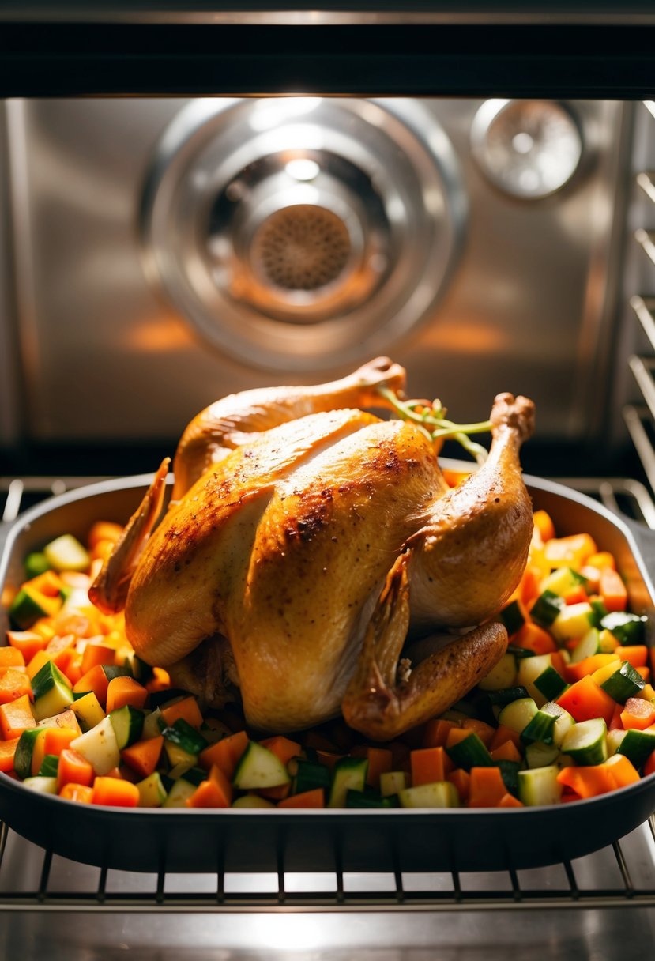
[INFO] the round metal dial near column 526, row 145 real width: 3 inches
[INFO] the whole roasted chicken near column 325, row 557 depth estimate: 35 inches
[INFO] nearest pick (the circular fan grille near column 302, row 248, the diced carrot near column 600, row 777): the diced carrot
[INFO] the whole roasted chicken near column 325, row 557 width: 9 inches
[INFO] the diced zucchini near column 431, row 796 distance from viewpoint: 34 inches
[INFO] the diced zucchini near column 431, row 796–the whole roasted chicken near column 325, row 557 distance: 5 inches
